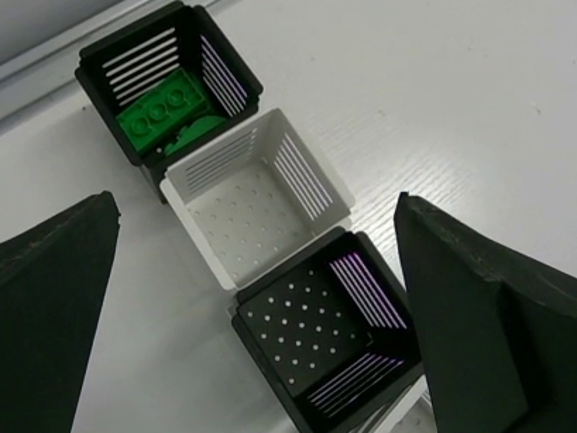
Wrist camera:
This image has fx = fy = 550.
**Question:** How much left-right adjustment before the fingers are lined up with the white container at 253,195?
**Answer:** 1.1 centimeters left

**Question:** Fingertips: closer than 10 centimeters to the black bin at 178,35?
**Answer:** no

**Question:** How far away from the viewer does the white container at 253,195 sit?
**Answer:** approximately 40.7 centimeters

